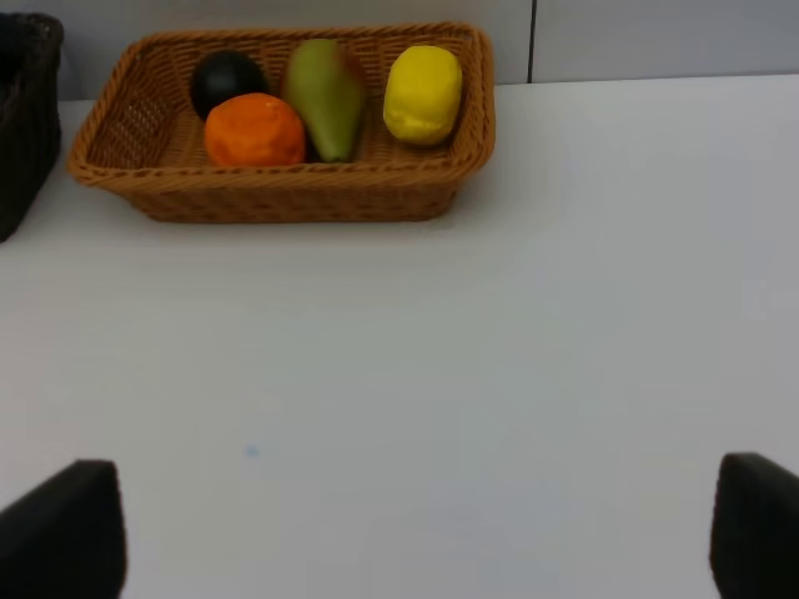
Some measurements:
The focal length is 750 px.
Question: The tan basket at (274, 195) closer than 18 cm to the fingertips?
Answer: no

